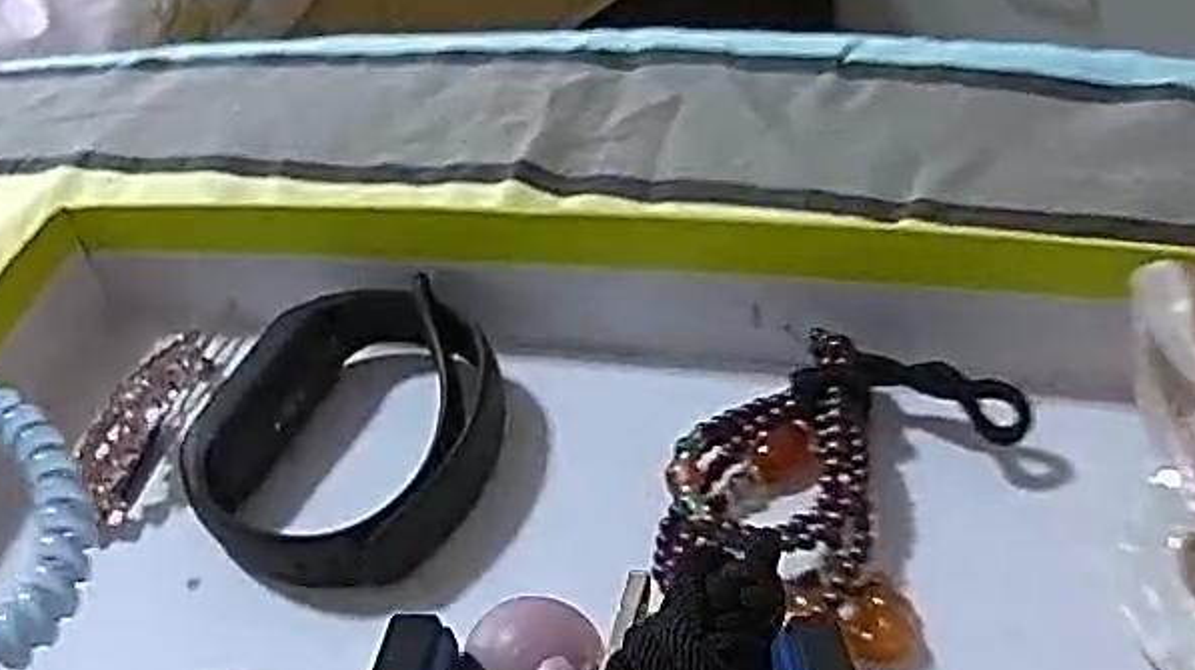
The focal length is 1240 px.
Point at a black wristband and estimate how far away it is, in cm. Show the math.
Pixel: (261, 407)
Edges: (235, 561), (465, 318)
Size in pixels = √((465 − 235)² + (561 − 318)²) = 335 px
Physical size ≈ 6.2 cm
Distance from the camera = focal length × physical size / size in pixels = 1240 × 6.2 / 335 = 22.9 cm
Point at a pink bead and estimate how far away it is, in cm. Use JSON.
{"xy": [537, 643], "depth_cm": 12.2}
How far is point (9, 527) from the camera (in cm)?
23.2
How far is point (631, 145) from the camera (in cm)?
29.3
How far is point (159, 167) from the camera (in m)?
0.32
